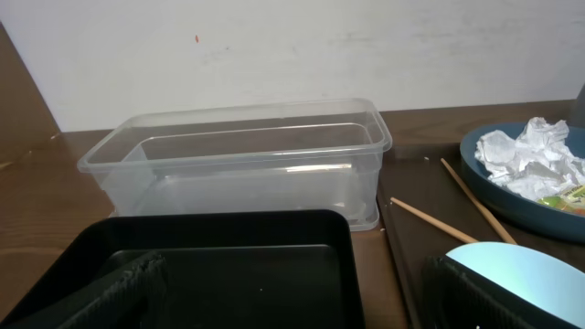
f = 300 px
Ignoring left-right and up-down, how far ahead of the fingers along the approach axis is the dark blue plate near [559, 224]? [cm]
15.1
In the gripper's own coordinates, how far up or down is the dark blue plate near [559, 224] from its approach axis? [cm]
9.8 down
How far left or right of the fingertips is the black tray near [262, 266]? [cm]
3.1 to the left
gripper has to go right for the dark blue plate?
yep
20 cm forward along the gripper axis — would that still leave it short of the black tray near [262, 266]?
nope
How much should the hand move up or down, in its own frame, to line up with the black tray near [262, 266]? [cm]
14.8 down
